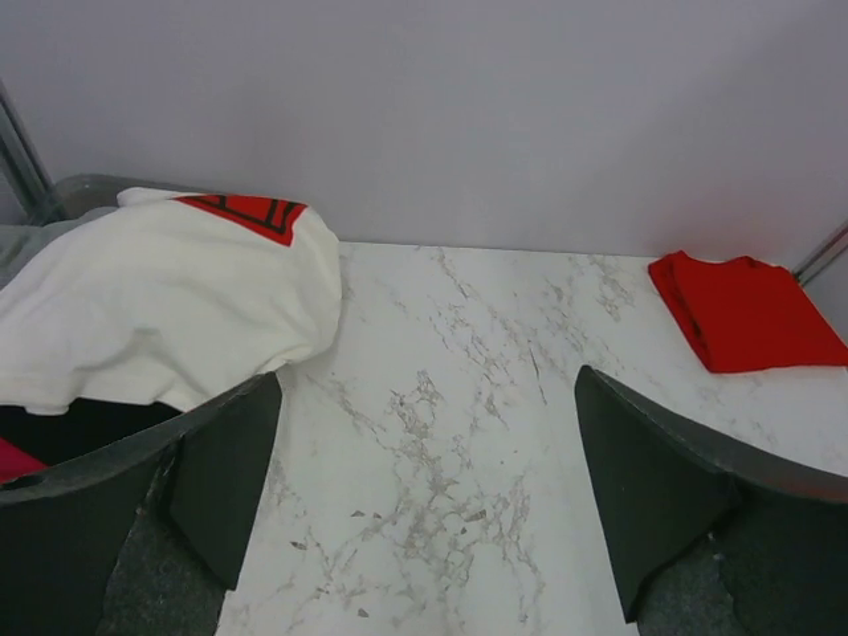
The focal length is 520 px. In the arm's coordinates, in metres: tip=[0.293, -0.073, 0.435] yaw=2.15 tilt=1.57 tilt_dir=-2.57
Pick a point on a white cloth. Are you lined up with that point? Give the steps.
White cloth: pixel (163, 301)
Spot straight below the gripper: (342, 632)
Offset right in the image ≈ -0.193 m
Offset up in the image ≈ 0.230 m
Image right, in the arm's axes = (cos(yaw), sin(yaw)) = (cos(2.15), sin(2.15)) = (-0.547, 0.837)
Image up, in the arm's axes = (-sin(yaw), cos(yaw)) = (-0.837, -0.547)
Move = offset right * image right + offset up * image up = -0.193 * (-0.547, 0.837) + 0.230 * (-0.837, -0.547) = (-0.087, -0.287) m
Goal = tip + move = (0.293, -0.073) + (-0.087, -0.287) = (0.206, -0.360) m
Length of the move = sqrt((-0.087)^2 + (-0.287)^2) = 0.300 m
Lined up (within 0.02 m)? 0.300 >= 0.02, so no
